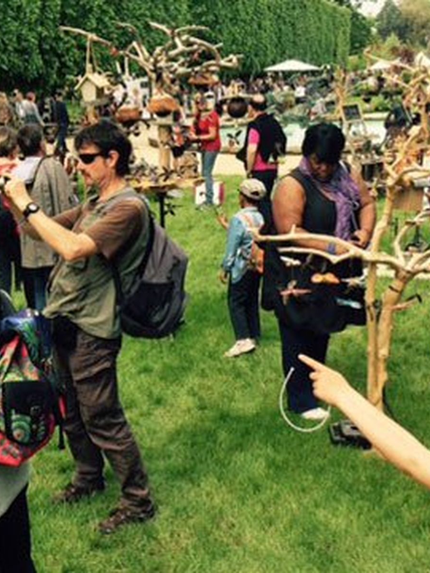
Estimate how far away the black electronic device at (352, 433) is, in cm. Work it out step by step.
Opposite edges: (329, 436), (370, 443)
Physical span: about 26.2 cm
Span in the image = sqrt((370 - 329)^2 + (443 - 436)^2) = 42 px
Focal length: about 760 px
Distance = focal length * physical span / span in the image = 760 * 26.2 / 42 = 474.1 cm
